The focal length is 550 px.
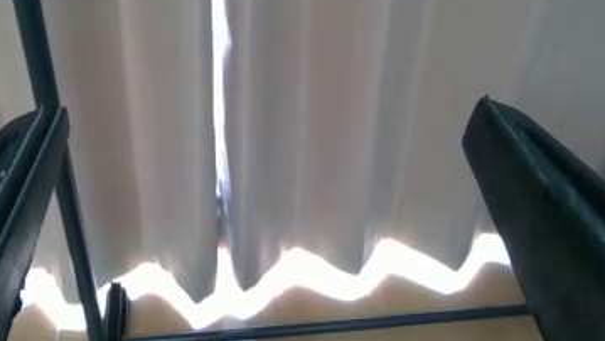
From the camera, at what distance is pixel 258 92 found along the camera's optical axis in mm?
739

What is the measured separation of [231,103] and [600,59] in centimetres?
52.2

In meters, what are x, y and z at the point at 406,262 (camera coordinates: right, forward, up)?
(0.183, 1.037, -0.164)

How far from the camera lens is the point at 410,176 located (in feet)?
3.10

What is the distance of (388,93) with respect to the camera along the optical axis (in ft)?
2.56

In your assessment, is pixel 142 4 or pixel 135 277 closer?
pixel 142 4

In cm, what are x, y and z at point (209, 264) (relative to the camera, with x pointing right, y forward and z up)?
(-15.4, 90.2, -15.3)

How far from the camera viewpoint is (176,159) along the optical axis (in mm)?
779

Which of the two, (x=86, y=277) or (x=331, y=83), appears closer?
(x=86, y=277)

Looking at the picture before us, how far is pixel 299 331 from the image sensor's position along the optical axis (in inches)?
36.19

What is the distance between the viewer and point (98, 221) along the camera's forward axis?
2.799ft

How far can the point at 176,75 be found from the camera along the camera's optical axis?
69.4 cm

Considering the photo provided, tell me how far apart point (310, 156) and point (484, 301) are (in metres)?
0.41

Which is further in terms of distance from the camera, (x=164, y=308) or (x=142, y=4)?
(x=164, y=308)

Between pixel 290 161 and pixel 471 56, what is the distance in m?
0.29

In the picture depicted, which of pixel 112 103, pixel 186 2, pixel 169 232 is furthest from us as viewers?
pixel 169 232

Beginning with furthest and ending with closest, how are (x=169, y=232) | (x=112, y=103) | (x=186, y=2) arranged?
(x=169, y=232) > (x=112, y=103) > (x=186, y=2)

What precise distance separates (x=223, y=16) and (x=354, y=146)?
283 millimetres

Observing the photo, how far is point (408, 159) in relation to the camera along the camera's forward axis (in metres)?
0.92

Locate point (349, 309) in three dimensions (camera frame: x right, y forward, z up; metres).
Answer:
(0.076, 0.967, -0.235)

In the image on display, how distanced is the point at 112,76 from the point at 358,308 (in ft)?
1.84

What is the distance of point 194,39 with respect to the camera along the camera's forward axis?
2.154ft

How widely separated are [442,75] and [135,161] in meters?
0.47
